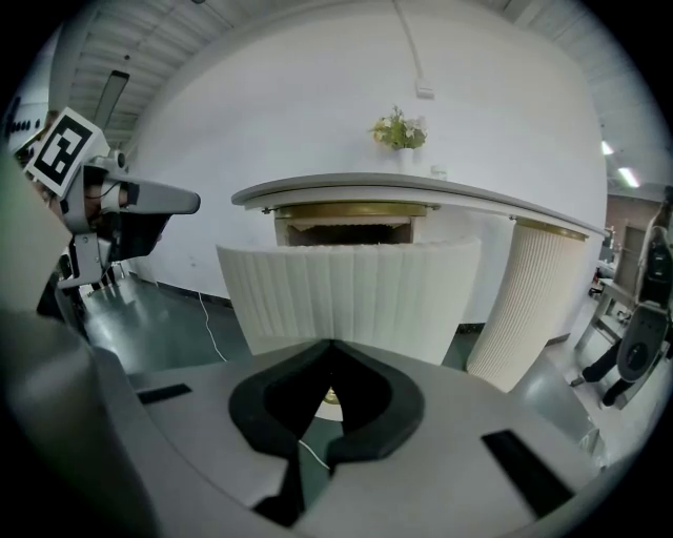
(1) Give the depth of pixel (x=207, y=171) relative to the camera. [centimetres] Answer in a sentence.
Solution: In this image, the depth of pixel (x=207, y=171) is roughly 82.5 cm.
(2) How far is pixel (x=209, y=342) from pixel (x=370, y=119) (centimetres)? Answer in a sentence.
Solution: The real-world distance between pixel (x=209, y=342) and pixel (x=370, y=119) is approximately 156.5 cm.
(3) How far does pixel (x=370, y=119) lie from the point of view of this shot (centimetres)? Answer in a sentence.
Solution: From the viewpoint of this photo, pixel (x=370, y=119) is 58.0 cm away.
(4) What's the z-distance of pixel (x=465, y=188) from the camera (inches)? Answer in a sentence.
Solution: The z-distance from the camera to pixel (x=465, y=188) is 6.4 in.
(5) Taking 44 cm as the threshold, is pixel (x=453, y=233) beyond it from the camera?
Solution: yes
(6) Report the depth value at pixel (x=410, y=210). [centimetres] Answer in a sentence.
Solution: In camera coordinates, pixel (x=410, y=210) has a depth of 26.3 cm.
